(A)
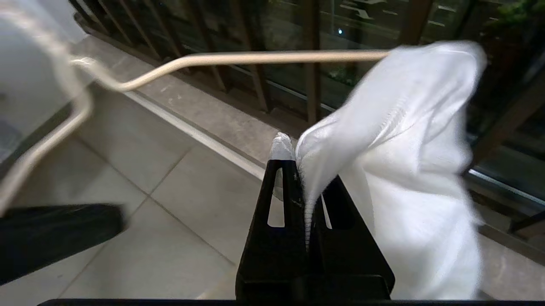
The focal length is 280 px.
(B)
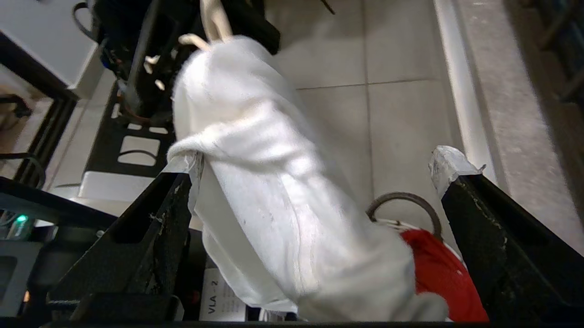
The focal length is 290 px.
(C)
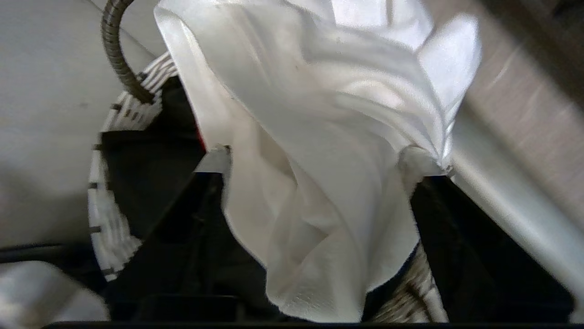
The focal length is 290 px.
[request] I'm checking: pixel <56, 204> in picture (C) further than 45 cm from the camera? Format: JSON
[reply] {"result": true}
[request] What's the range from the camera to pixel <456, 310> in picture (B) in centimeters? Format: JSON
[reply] {"result_cm": 39.8}
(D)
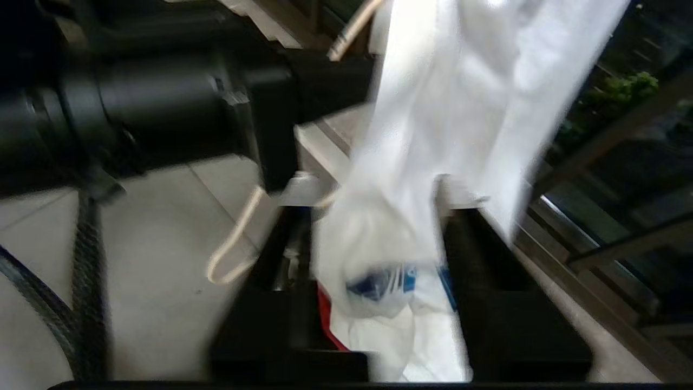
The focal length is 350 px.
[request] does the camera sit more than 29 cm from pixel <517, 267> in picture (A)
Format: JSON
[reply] {"result": true}
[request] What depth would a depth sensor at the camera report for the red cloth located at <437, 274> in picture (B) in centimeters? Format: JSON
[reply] {"result_cm": 42.4}
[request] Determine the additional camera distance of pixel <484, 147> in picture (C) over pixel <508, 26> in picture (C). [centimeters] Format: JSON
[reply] {"result_cm": 7.0}
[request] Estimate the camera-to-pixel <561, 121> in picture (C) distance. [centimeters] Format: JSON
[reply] {"result_cm": 39.5}
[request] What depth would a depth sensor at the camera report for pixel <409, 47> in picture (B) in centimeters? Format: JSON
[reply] {"result_cm": 104.6}
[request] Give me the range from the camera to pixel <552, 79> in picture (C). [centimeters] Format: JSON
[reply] {"result_cm": 37.5}
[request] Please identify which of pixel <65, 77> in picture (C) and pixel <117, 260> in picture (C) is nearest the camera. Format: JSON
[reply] {"result": "pixel <117, 260> in picture (C)"}
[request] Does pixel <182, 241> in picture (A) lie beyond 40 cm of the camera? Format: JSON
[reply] {"result": true}
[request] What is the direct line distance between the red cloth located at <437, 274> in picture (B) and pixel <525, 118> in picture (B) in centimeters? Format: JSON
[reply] {"result_cm": 41.3}
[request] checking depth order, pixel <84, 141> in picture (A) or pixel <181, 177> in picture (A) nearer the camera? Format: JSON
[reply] {"result": "pixel <181, 177> in picture (A)"}
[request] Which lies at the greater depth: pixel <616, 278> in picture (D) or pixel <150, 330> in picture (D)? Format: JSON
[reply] {"result": "pixel <150, 330> in picture (D)"}
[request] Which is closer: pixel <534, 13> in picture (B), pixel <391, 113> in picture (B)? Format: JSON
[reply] {"result": "pixel <534, 13> in picture (B)"}
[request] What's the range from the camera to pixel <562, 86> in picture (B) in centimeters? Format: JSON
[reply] {"result_cm": 55.0}
